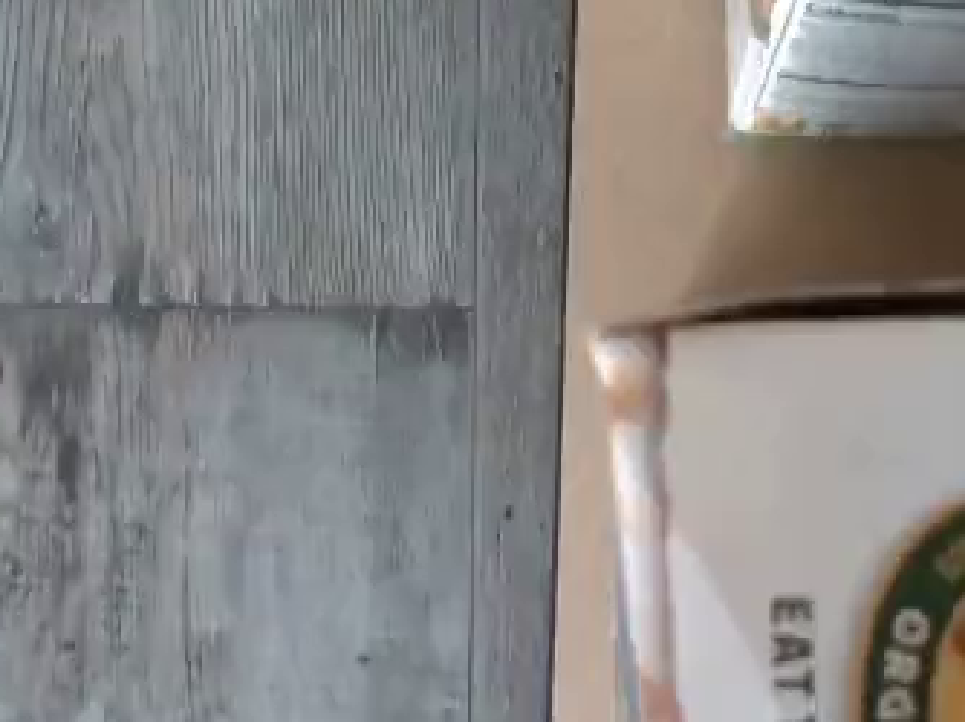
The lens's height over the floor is 39.6 centimetres.
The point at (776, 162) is 8.0 centimetres above the floor.
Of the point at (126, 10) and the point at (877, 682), the point at (877, 682) is higher.
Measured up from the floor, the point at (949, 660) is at 28.3 centimetres.
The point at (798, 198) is 8.0 centimetres above the floor.
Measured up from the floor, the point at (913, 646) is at 28.3 centimetres.
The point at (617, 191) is 7.9 centimetres above the floor.
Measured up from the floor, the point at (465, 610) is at 0.0 centimetres.
